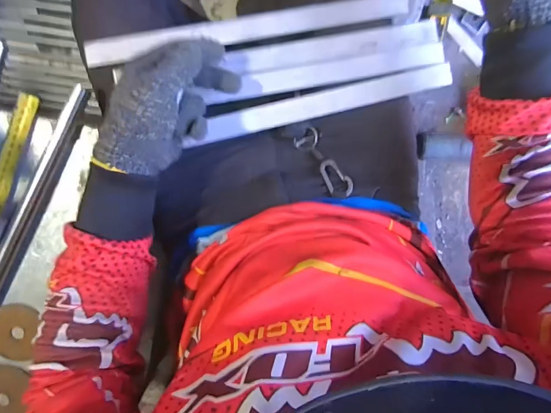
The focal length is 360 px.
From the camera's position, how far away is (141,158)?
33.2 cm

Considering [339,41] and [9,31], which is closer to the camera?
[339,41]

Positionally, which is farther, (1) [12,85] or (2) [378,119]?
(1) [12,85]

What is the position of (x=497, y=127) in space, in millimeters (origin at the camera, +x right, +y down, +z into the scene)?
(208, -74, 336)

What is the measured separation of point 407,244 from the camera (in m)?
0.390

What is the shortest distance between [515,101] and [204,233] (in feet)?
1.106

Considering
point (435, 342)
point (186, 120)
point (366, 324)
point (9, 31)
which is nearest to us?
point (435, 342)

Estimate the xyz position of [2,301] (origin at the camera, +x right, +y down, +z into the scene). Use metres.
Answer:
(-0.327, 0.114, 0.442)

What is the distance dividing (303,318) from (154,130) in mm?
207

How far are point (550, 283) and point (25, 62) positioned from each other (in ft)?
3.595

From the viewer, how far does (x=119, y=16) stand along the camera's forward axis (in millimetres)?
415

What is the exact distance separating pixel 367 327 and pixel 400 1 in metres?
0.362

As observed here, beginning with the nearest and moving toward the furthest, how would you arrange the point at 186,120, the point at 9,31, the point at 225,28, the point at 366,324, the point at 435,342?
the point at 435,342 → the point at 366,324 → the point at 186,120 → the point at 225,28 → the point at 9,31

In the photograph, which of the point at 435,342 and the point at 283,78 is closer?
the point at 435,342

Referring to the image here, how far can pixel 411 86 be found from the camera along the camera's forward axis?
0.433 metres

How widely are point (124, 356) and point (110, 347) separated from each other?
0.020 meters

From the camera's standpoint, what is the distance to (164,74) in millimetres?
324

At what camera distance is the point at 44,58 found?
0.898m

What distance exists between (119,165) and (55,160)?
145mm

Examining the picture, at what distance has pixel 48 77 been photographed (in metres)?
0.902

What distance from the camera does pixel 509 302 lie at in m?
0.324

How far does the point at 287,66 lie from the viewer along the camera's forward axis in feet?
1.394

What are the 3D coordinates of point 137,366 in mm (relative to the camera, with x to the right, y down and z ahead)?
(-141, 164, 376)
